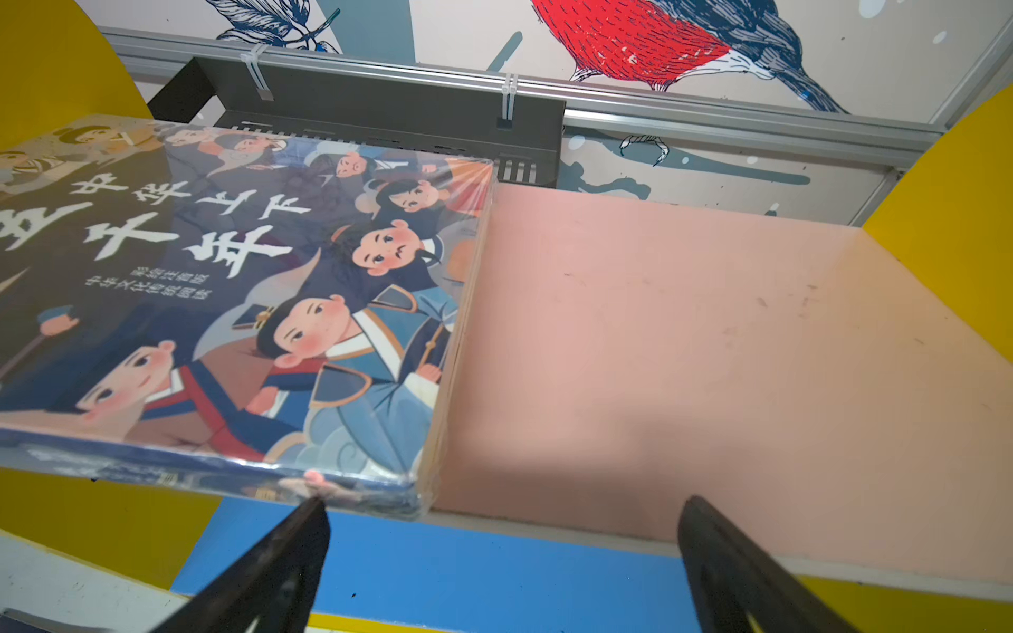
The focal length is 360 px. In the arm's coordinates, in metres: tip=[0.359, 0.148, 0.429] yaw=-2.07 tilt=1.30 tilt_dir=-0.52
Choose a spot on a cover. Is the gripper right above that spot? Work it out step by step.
Cover: pixel (237, 288)
Where the gripper would land: (498, 531)
Error right in the image ≈ -0.092 m
Error up in the image ≈ 0.062 m
Image right, in the arm's axes = (cos(yaw), sin(yaw)) = (cos(-2.07), sin(-2.07)) = (-0.479, -0.878)
Image up, in the arm's axes = (-sin(yaw), cos(yaw)) = (0.878, -0.479)
Move = error right · image right + error up · image up = -0.092 · (-0.479, -0.878) + 0.062 · (0.878, -0.479) = (0.099, 0.051) m
New position = tip + move = (0.359, 0.148) + (0.099, 0.051) = (0.458, 0.199) m
Length of the move = √(0.099² + 0.051²) = 0.111 m
Lined up (within 0.02 m)? 0.111 ≥ 0.02, so no
